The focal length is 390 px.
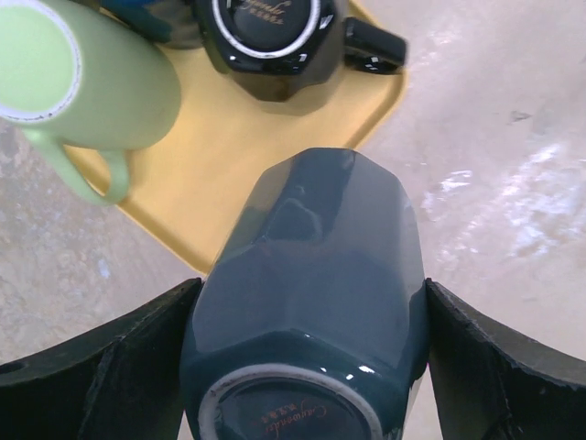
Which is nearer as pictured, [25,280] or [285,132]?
[285,132]

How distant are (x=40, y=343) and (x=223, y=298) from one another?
31.4cm

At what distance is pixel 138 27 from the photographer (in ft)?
0.796

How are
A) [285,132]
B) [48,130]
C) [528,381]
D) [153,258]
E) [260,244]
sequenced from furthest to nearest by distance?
[153,258]
[285,132]
[48,130]
[260,244]
[528,381]

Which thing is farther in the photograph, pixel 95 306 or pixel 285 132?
pixel 95 306

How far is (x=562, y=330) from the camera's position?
0.308 m

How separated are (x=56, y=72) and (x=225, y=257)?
0.480 ft

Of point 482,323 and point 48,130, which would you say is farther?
point 48,130

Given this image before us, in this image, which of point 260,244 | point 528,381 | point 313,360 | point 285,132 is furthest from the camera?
point 285,132

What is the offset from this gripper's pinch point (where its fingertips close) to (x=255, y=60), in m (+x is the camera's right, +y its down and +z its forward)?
(-0.024, -0.097, 0.030)

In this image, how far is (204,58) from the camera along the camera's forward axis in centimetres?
28.8

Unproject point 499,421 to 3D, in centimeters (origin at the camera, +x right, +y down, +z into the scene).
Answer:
(4.1, 4.0, 7.4)

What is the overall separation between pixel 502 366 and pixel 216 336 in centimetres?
6.3

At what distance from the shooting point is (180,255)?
1.013 feet

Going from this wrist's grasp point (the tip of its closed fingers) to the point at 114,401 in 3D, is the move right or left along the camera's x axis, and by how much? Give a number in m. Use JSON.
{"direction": "left", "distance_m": 0.046}

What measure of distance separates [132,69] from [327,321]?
20.2cm

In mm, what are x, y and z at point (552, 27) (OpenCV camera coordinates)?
(189, -140, 267)

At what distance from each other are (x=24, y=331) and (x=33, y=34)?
249 millimetres

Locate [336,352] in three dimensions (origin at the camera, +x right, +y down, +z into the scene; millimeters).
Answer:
(10, 30, 88)

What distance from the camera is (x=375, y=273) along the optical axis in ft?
0.356

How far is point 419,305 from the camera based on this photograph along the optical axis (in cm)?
12.0

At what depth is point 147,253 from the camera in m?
0.320

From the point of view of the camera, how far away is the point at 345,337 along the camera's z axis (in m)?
0.091

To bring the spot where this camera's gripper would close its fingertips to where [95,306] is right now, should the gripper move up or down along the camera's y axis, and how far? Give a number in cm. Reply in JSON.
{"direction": "down", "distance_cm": 4.4}

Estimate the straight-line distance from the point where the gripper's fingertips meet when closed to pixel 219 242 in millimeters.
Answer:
176

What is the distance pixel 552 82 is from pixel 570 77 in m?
0.014

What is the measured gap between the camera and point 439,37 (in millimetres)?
274
